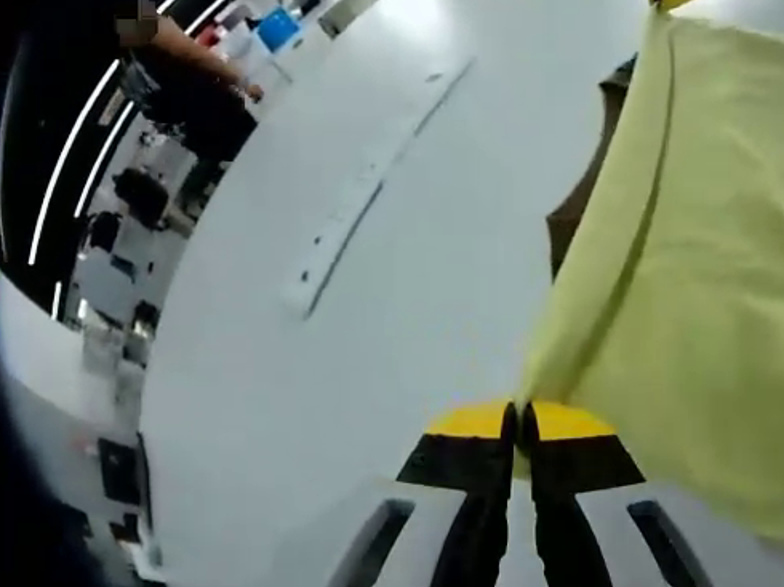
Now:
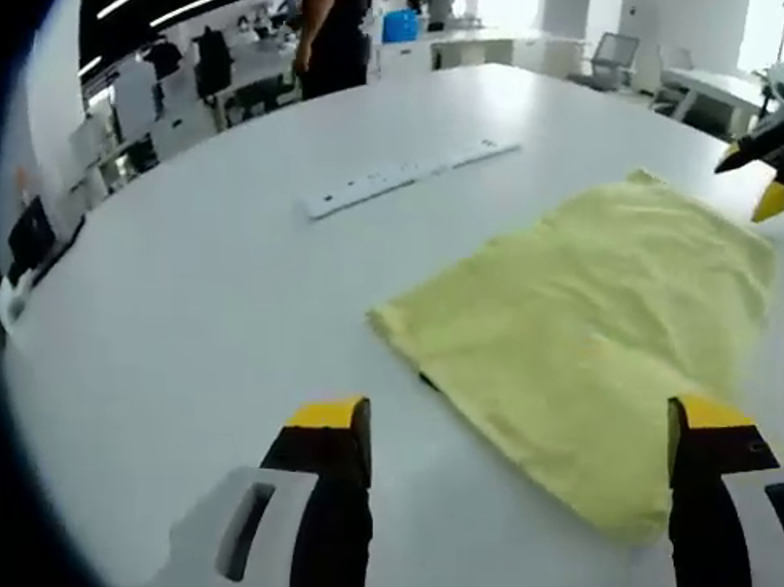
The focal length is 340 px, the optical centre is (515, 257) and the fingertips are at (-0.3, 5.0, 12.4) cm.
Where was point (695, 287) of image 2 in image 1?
out of view
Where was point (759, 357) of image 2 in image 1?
out of view
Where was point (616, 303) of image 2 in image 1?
[743, 228]
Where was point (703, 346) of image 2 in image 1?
out of view
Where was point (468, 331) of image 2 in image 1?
[609, 379]
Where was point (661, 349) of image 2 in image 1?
out of view
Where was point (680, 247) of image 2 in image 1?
[756, 101]
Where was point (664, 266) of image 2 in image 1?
[761, 139]
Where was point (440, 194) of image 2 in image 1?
[420, 173]
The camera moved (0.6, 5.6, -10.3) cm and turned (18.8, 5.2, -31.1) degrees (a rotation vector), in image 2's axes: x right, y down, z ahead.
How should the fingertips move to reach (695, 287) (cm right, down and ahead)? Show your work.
In image 1: out of view, so can't triangulate
Estimated depth: about 26.1 cm
Right of the camera: about 15.3 cm
Down from the camera: about 2.5 cm
From the fingertips = (right, down, depth) - fingertips = (15.3, 2.5, 26.1) - (-0.3, 5.0, 12.4) = (15.6, -2.5, 13.7) cm
Between the fingers? no
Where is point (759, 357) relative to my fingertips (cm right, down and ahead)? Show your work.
In image 1: out of view, so can't triangulate
Estimated depth: about 20.4 cm
Right of the camera: about 18.8 cm
Down from the camera: about 7.7 cm
From the fingertips = (right, down, depth) - fingertips = (18.8, 7.7, 20.4) - (-0.3, 5.0, 12.4) = (19.1, 2.7, 8.0) cm
Between the fingers? no
